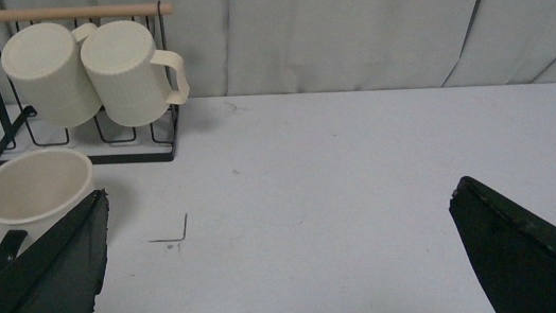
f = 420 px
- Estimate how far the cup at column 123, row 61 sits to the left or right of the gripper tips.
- 11.3 cm to the left.
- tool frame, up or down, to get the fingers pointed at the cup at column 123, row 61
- Down.
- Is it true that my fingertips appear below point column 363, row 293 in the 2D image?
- No.
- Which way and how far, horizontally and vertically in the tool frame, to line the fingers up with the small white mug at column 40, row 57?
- 19.7 cm to the left and 10.7 cm down.
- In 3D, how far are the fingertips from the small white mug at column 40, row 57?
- 38.2 cm.
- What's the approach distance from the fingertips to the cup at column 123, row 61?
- 30.3 cm.
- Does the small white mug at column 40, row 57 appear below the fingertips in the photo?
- No.
